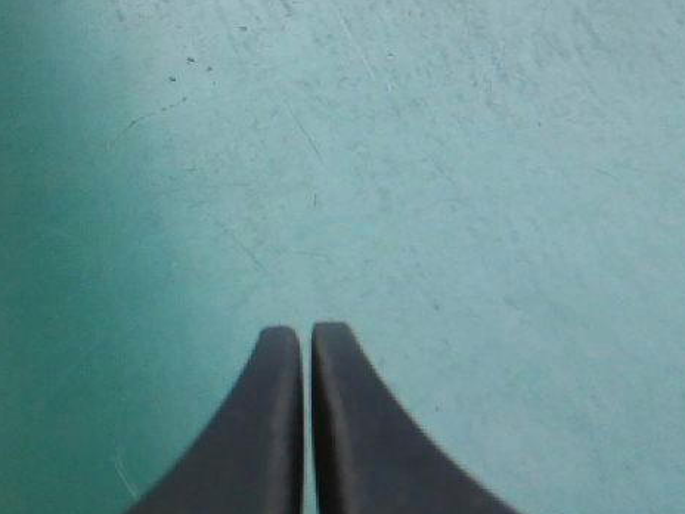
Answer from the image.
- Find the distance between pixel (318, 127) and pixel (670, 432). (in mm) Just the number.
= 166
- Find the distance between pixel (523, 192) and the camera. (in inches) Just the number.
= 11.3
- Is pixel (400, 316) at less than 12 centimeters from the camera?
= no
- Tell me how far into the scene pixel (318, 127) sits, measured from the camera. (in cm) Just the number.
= 30.0
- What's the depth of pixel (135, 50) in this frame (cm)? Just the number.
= 31.8
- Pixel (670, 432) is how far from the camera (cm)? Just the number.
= 24.7
